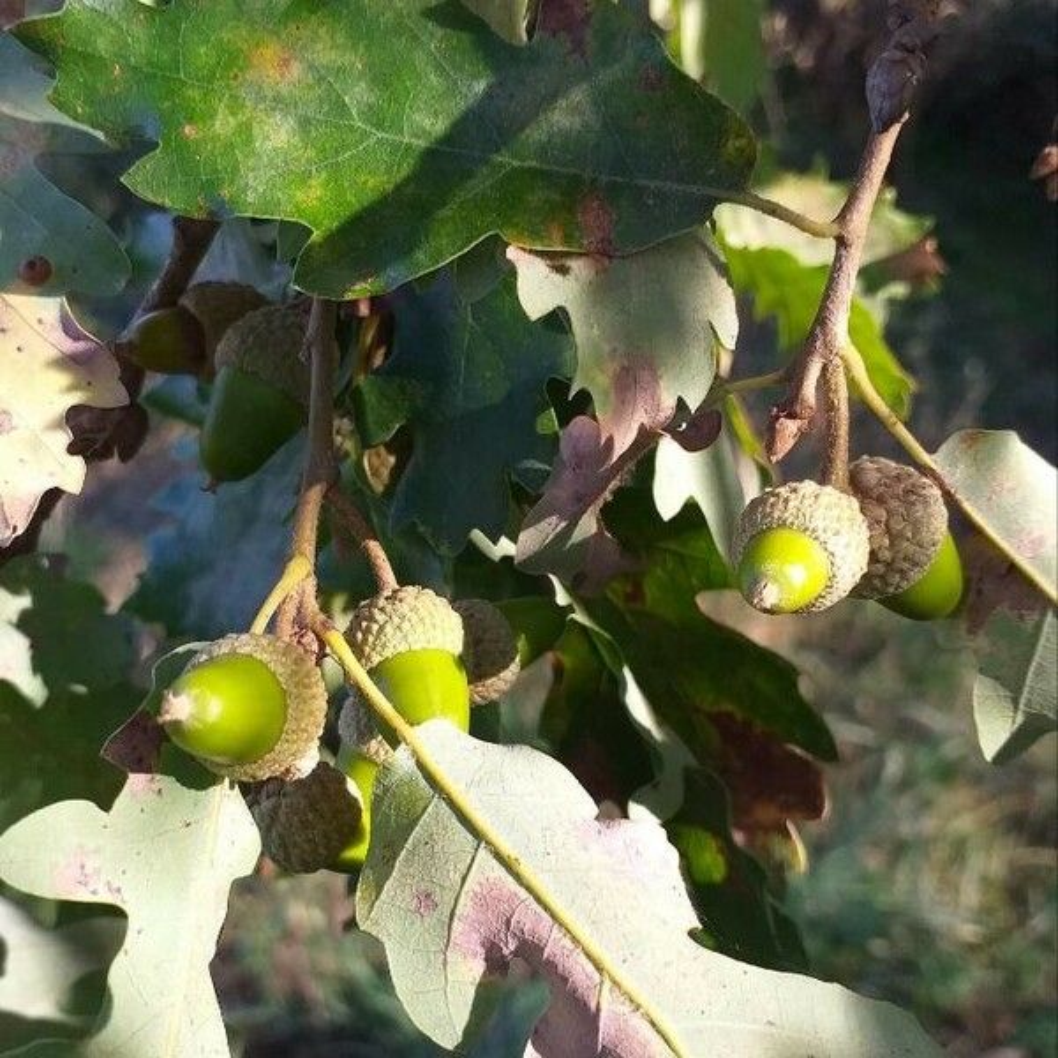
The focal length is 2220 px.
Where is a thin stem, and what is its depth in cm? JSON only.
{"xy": [834, 297], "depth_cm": 24.1}
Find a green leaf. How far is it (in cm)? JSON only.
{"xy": [589, 901], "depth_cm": 24.5}
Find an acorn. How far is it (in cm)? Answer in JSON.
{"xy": [254, 394], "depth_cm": 28.3}
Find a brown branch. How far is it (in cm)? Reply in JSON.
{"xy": [316, 425], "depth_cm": 26.5}
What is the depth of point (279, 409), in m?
0.285
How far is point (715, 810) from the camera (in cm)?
30.1
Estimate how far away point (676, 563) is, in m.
0.301
